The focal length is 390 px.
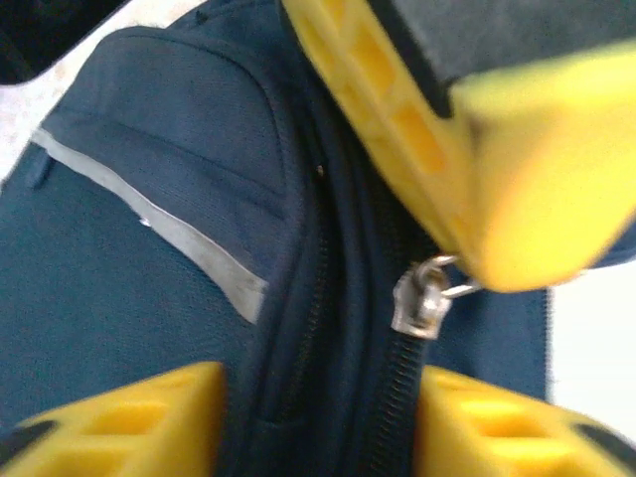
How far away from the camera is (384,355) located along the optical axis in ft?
0.289

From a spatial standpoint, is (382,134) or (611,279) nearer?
(382,134)

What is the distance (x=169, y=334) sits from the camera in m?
0.128

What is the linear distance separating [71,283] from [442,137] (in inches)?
6.69

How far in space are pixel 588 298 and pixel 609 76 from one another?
0.149 m

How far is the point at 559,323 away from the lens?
0.154 metres

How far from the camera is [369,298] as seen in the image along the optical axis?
0.092 m

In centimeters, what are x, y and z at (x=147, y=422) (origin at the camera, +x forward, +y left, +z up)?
(7.3, 3.1, -3.4)

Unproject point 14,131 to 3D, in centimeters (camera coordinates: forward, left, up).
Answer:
(43.0, 33.0, 12.2)

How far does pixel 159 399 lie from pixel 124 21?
0.421 metres

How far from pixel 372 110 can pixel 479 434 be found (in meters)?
0.055

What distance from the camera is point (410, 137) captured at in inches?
2.13

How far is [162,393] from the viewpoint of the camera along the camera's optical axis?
0.075 m

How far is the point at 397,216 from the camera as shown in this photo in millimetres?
96

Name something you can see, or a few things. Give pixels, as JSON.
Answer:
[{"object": "silver slider", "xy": [422, 298]}]

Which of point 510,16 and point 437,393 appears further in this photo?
point 437,393

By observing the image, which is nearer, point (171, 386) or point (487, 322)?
point (171, 386)

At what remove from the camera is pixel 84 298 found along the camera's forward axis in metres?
0.156
